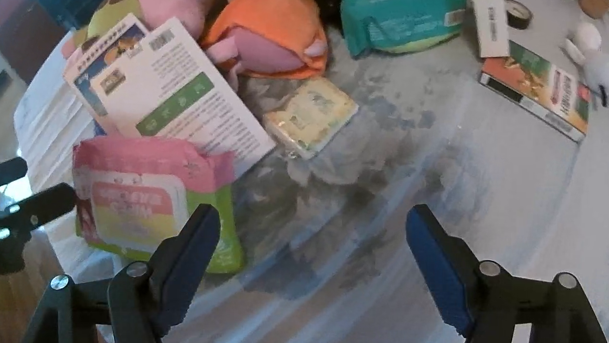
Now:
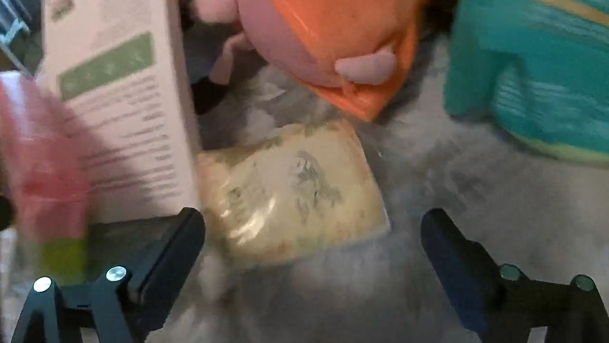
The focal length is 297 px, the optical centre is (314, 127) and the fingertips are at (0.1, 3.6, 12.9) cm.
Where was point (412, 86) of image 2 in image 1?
[330, 54]
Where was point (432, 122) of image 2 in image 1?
[347, 64]
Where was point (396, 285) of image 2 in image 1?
[376, 126]
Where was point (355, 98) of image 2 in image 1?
[314, 65]
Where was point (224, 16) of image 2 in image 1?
[230, 55]
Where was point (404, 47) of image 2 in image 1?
[321, 36]
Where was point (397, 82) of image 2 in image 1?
[326, 52]
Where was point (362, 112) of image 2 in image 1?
[318, 71]
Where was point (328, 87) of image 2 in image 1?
[299, 67]
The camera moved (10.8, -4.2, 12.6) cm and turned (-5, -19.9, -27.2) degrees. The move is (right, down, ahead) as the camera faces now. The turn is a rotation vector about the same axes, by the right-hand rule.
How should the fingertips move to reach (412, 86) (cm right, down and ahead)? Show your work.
In image 1: (330, 54)
Lens distortion: small
Corrected for the turn = (330, 54) rotated by (5, 19.9, 27.2) degrees = (482, 61)
Disparity in x = 482 - 412 = 70 px
Pixels from centre = 482 - 314 = 168 px
Depth = (focal length · move right - pixels from centre · move ahead) / disparity = (297 · 10.8 - 168 · 12.6) / 70 = (3207.6 - 2116.8) / 70 = 1090.8 / 70 = 15.6 cm
Right of the camera ≈ 5.4 cm
Down from the camera ≈ -2.2 cm
From the fingertips = (right, down, depth) - fingertips = (5.4, -2.2, 15.6) - (0.1, 3.6, 12.9) = (5.3, -5.8, 2.7) cm
Between the fingers? no
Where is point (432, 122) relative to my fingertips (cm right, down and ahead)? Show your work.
In image 1: (347, 64)
Lens distortion: small
Corrected for the turn = (347, 64) rotated by (5, 19.9, 27.2) degrees = (496, 80)
Disparity in x = 496 - 432 = 64 px
Pixels from centre = 496 - 314 = 182 px
Depth = (focal length · move right - pixels from centre · move ahead) / disparity = (297 · 10.8 - 182 · 12.6) / 64 = (3207.6 - 2293.2) / 64 = 914.4 / 64 = 14.3 cm
Right of the camera ≈ 6.1 cm
Down from the camera ≈ -0.3 cm
From the fingertips = (right, down, depth) - fingertips = (6.1, -0.3, 14.3) - (0.1, 3.6, 12.9) = (6.0, -3.9, 1.4) cm
Between the fingers? no
